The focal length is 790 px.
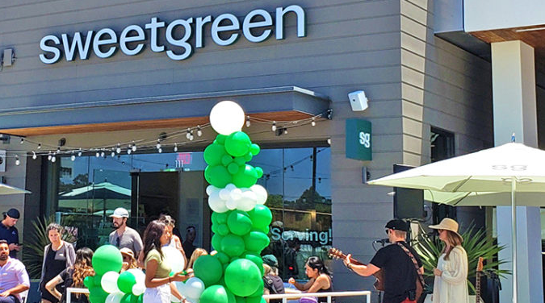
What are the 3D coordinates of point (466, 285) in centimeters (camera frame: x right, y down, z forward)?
(213, 148, 874)

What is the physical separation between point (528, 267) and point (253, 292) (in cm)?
520

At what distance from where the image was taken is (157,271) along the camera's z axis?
23.7 ft

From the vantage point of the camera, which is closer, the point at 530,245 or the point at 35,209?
the point at 530,245

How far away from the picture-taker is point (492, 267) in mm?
10481

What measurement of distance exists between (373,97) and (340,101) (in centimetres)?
47

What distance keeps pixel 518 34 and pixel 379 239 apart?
3445 mm

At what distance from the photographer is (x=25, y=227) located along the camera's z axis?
1349 cm

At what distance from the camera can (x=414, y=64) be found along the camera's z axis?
36.4 feet

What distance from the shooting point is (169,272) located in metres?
7.30

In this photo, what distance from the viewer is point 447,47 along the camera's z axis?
12095 mm

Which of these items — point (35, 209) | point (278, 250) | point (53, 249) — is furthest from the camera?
point (35, 209)

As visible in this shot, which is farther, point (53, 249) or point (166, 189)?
point (166, 189)

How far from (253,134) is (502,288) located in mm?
4123

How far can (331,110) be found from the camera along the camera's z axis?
1100 cm

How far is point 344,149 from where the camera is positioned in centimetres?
1090

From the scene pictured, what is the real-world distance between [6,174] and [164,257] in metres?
7.44

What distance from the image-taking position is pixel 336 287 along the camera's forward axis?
35.0 feet

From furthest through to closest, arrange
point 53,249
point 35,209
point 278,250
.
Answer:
point 35,209 → point 278,250 → point 53,249

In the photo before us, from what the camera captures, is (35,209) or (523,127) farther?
(35,209)

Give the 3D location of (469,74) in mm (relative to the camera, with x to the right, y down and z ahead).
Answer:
(3141, -1230, 12706)

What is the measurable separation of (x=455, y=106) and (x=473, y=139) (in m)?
0.83

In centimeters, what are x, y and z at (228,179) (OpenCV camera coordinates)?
(-42, 26, 753)
